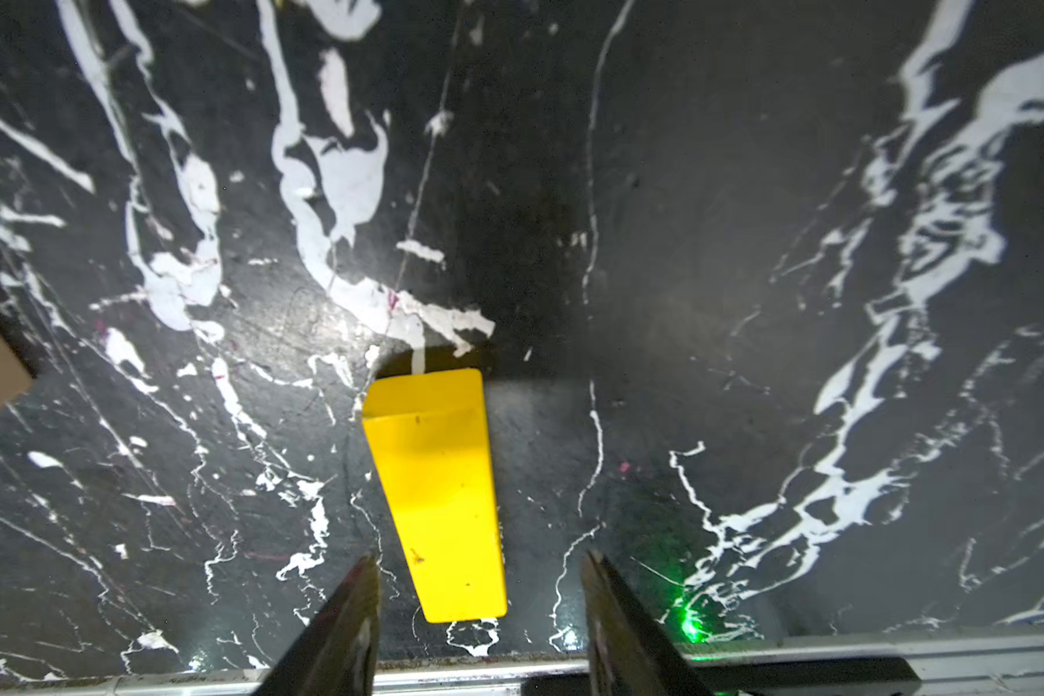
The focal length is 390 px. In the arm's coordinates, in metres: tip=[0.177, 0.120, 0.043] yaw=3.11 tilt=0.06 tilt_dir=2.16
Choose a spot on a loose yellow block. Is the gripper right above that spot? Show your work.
Loose yellow block: pixel (436, 482)
Where the gripper would land: (485, 513)
Gap right in the picture ≈ -0.012 m
Gap up in the picture ≈ 0.012 m
Picture right, in the arm's axes = (cos(yaw), sin(yaw)) = (cos(3.11), sin(3.11)) = (-1.000, 0.032)
Picture up, in the arm's axes = (-sin(yaw), cos(yaw)) = (-0.032, -1.000)
Move = gap right × picture right + gap up × picture up = -0.012 × (-1.000, 0.032) + 0.012 × (-0.032, -1.000) = (0.012, -0.012) m
Target = tip + move = (0.177, 0.120) + (0.012, -0.012) = (0.189, 0.108) m
Length of the move = √(0.012² + (-0.012)²) = 0.017 m
Lined up (within 0.02 m)? 0.017 < 0.02, so yes
